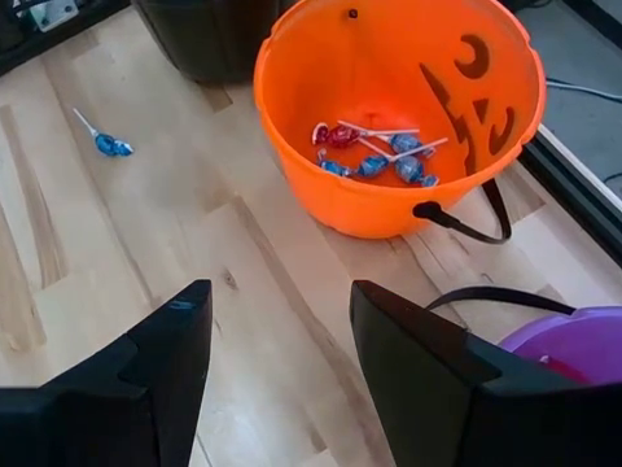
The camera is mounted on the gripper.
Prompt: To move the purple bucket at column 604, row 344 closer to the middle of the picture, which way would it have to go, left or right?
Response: left

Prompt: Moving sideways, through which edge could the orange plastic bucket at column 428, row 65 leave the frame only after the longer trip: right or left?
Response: left

